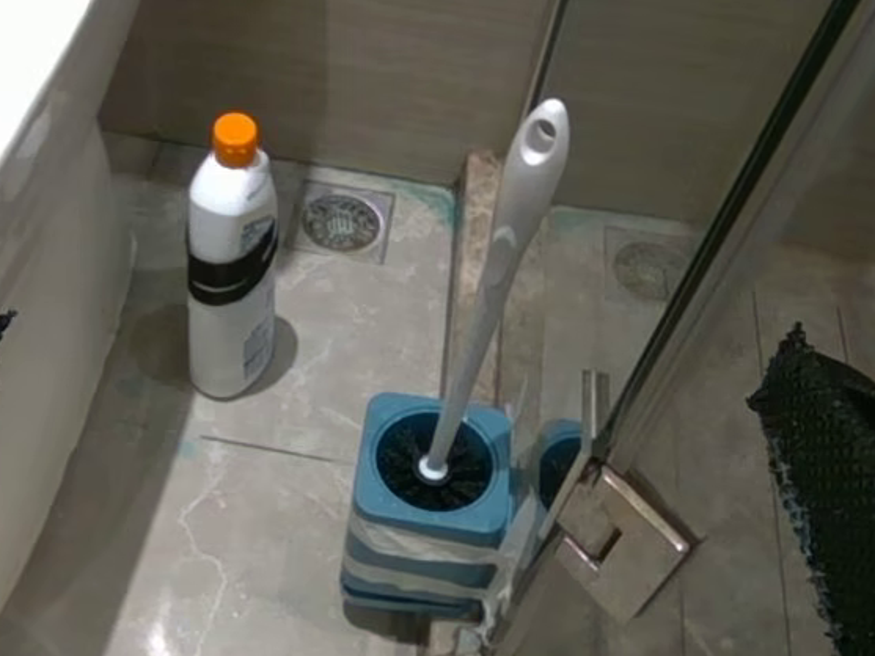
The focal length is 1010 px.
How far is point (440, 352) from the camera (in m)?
0.944
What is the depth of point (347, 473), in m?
0.861
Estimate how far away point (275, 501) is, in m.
0.841
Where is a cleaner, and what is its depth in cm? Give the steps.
Pixel: (231, 264)
Edge pixels: (186, 255), (277, 255)
Span in the image = 277 - 186 = 91 px
Actual span ≈ 7.3 cm
Depth = focal length * actual span / span in the image = 1010 * 7.3 / 91 = 81.0 cm
